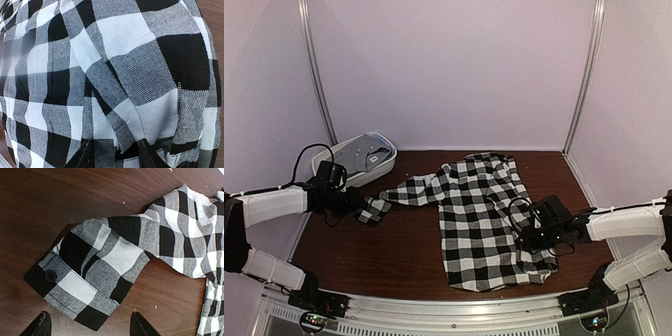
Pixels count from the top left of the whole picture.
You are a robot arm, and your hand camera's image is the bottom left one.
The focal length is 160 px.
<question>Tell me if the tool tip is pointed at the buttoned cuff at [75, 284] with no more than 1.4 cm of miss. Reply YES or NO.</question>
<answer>NO.</answer>
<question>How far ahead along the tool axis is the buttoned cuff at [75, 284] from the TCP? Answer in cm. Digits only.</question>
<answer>6.2</answer>
